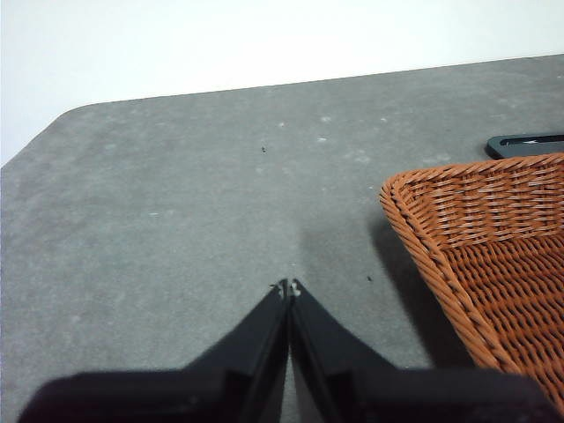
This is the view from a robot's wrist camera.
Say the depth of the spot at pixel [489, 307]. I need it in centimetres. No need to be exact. 26 cm.
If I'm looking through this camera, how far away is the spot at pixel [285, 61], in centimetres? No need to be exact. 73 cm.
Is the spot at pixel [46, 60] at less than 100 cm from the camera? Yes.
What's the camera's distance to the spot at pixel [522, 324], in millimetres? 246 mm.
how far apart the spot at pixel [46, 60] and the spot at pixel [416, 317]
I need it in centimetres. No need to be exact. 73 cm.
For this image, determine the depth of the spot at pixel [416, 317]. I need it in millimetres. 269 mm.
